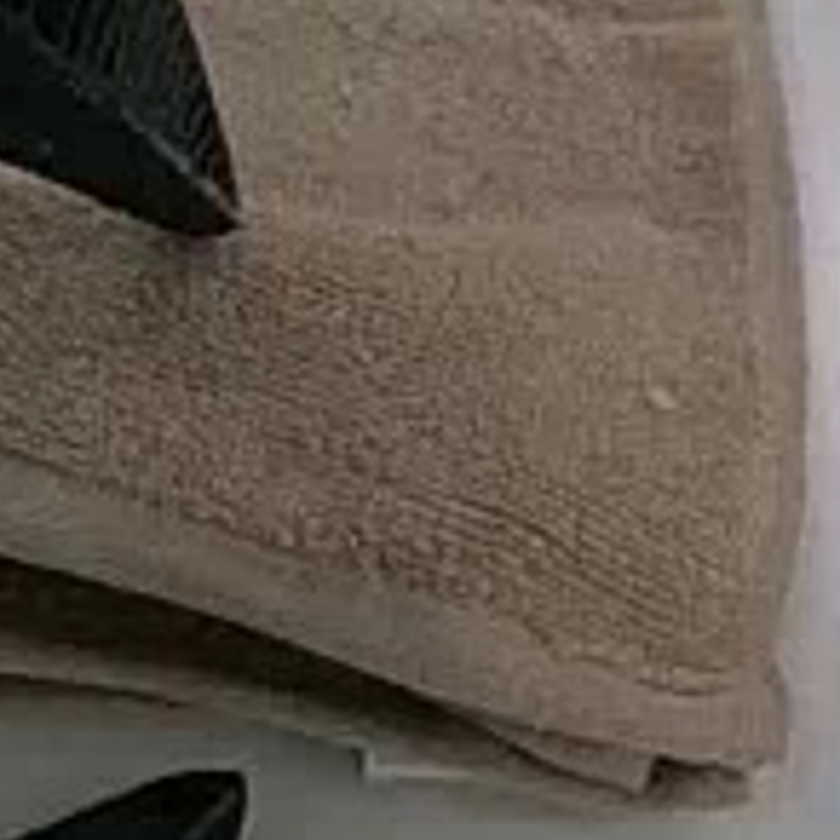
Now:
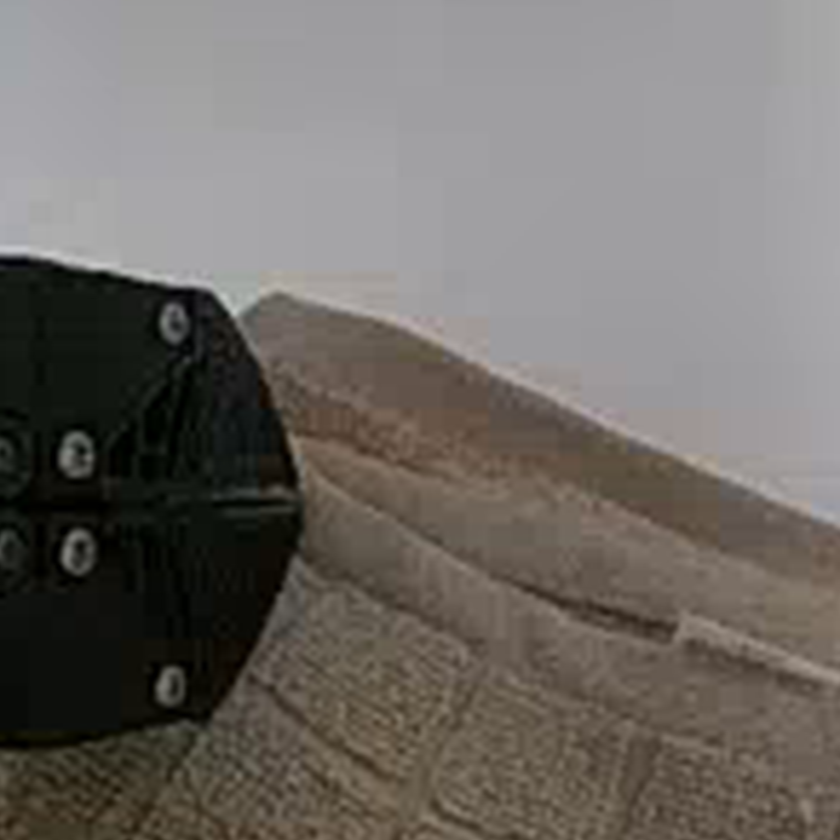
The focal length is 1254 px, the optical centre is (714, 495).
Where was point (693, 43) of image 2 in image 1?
out of view
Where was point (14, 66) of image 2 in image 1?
out of view
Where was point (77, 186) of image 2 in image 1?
out of view
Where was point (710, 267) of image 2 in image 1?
out of view
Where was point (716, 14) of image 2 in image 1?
out of view
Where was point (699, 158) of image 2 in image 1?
out of view
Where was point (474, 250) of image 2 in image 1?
out of view
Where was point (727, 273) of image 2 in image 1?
out of view
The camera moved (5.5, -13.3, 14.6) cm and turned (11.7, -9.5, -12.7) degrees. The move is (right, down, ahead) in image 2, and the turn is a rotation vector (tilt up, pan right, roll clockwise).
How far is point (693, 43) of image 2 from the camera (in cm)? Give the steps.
Same point in image 1: out of view, so can't triangulate
Depth by eye ≈ 42.2 cm
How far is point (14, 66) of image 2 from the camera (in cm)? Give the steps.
Same point in image 1: out of view, so can't triangulate
Depth by eye ≈ 31.0 cm
